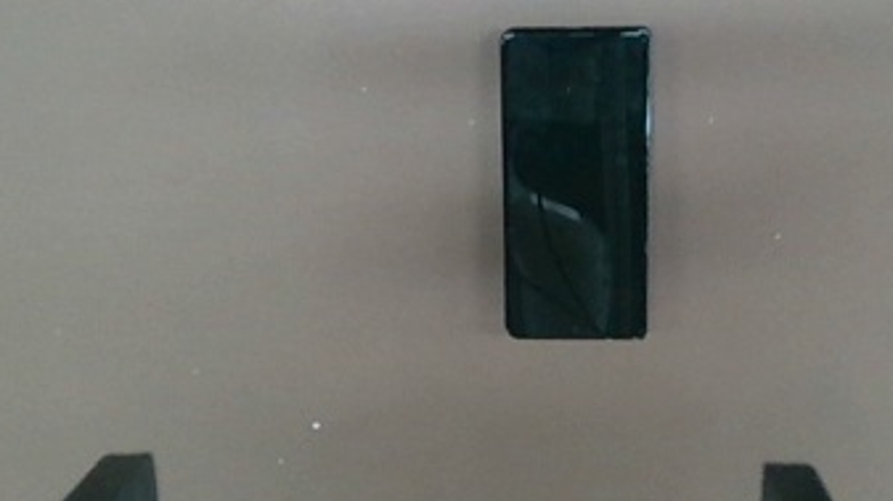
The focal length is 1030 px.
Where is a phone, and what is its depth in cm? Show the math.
Position in the image: (576, 181)
Edge pixels: (576, 27), (576, 337)
Size in the image = 337 - 27 = 310 px
Real size ≈ 15.8 cm
Depth = focal length * real size / size in the image = 1030 * 15.8 / 310 = 52.5 cm
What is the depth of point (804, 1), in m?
0.49
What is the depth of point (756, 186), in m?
0.51
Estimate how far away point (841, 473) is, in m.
0.54
